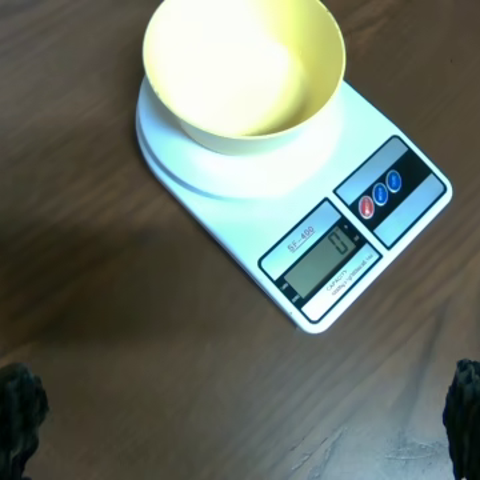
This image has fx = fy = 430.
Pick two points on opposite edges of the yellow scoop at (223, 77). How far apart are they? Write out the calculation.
Real size ≈ 11.3 cm
Endpoints: (148, 77), (342, 77)
Size in the image = 342 − 148 = 194 px
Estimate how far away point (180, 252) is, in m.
0.30
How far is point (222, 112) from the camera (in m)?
0.29
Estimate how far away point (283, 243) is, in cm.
28.5
